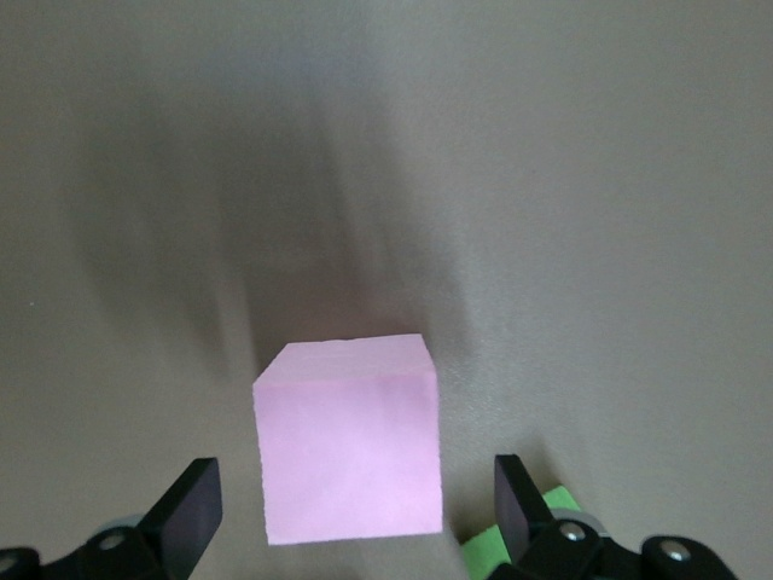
If someone behind the camera can't find the pink block @ column 344, row 407, should I say check to the left or right of the green block @ column 484, row 552?
A) left
B) right
A)
Which direction, left or right in the image, do you nudge the green block @ column 484, row 552 to move it farther from the pink block @ column 344, row 407?
A) left
B) right
B)
Cropping away the upper part of the picture bit by bit, which of the pink block @ column 344, row 407 or the green block @ column 484, row 552 is the last to remain?
A) the pink block
B) the green block
B)
